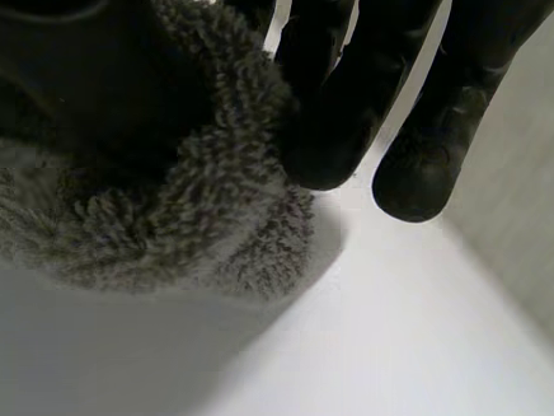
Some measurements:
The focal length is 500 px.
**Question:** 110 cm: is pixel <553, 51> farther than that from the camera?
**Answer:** no

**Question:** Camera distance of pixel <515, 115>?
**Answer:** The distance between the lens and pixel <515, 115> is 58.1 cm.

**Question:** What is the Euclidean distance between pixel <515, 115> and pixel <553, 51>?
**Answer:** The 3D distance between pixel <515, 115> and pixel <553, 51> comes to 7.4 cm.

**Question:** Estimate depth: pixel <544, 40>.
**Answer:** The camera's distance to pixel <544, 40> comes out to 55.8 cm.

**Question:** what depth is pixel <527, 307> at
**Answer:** The photo places pixel <527, 307> at a depth of 60.1 cm.

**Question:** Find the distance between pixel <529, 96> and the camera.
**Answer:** The distance from the camera to pixel <529, 96> is 57.2 cm.

